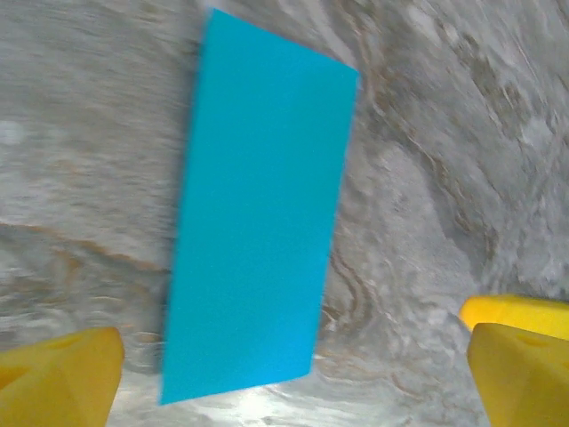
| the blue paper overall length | 19.6 cm |
